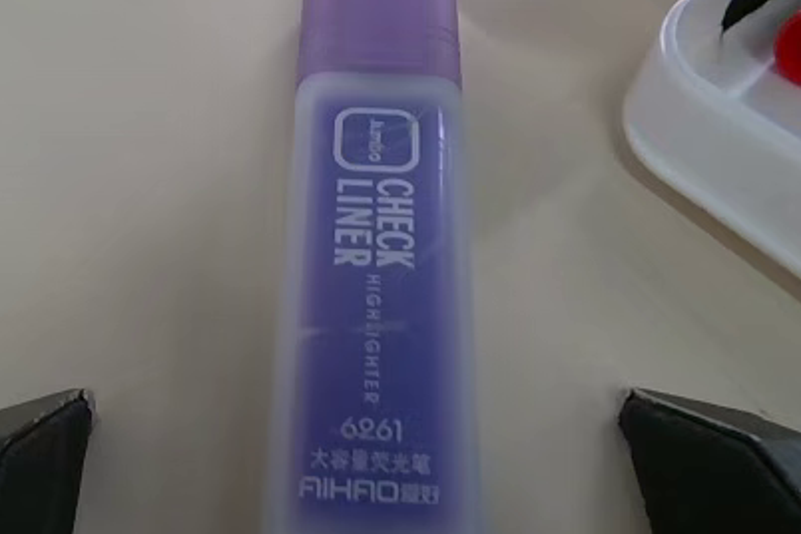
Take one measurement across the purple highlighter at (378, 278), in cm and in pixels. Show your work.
Actual size: about 2.2 cm
Edges: (287, 278), (469, 278)
Apparent size = 469 - 287 = 182 px
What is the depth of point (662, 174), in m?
0.117
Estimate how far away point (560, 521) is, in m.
0.096
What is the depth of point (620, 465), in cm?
10.0
